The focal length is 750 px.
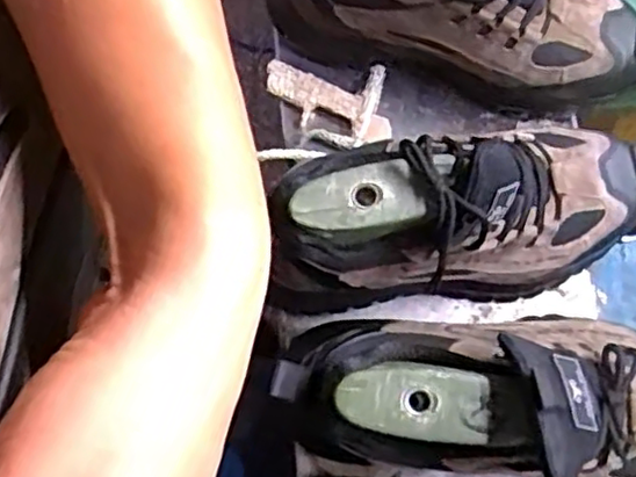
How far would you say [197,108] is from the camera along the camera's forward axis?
0.207 m

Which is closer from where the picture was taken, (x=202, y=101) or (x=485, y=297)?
(x=202, y=101)

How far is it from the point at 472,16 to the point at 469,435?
0.934 ft

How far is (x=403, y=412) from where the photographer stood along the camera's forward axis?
42.6 cm

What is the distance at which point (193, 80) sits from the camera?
0.207 meters

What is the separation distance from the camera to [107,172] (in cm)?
21.9

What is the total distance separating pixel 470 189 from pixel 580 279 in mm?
207

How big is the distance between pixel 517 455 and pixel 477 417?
4.6 centimetres

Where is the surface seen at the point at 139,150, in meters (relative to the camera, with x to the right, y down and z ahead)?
(-0.050, -0.025, 0.211)

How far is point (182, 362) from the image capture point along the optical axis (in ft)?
0.645

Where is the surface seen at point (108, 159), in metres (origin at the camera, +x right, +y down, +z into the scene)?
(-0.060, -0.023, 0.218)

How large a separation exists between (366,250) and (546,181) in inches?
5.41

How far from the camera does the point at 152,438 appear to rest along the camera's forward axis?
0.621 ft

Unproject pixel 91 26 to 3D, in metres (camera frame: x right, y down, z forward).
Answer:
(-0.063, -0.060, 0.208)

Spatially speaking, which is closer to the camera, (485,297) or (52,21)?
(52,21)

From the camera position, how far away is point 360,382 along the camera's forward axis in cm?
42.8

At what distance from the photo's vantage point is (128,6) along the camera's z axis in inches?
8.07

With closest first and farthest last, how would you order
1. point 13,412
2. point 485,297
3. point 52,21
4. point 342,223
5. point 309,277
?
point 13,412
point 52,21
point 342,223
point 309,277
point 485,297

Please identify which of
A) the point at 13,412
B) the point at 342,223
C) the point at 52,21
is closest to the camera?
the point at 13,412

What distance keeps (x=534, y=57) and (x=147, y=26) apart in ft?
1.334

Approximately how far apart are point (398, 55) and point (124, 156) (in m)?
0.415

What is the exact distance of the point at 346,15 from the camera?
554 mm
